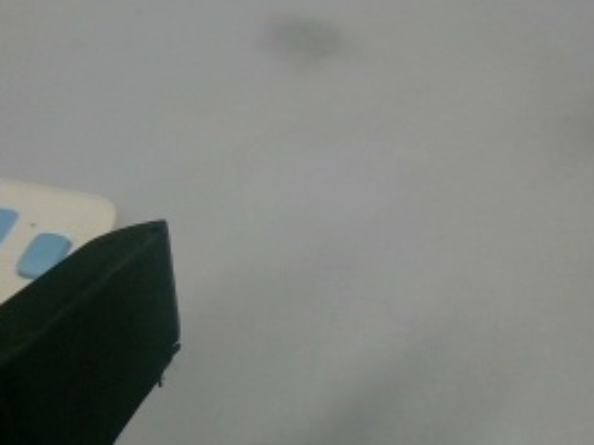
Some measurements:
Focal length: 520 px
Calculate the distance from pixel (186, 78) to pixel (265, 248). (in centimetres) About 13.1 cm.
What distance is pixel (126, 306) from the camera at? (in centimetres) About 7.7 cm.
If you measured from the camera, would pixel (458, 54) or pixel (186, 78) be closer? Pixel (186, 78).
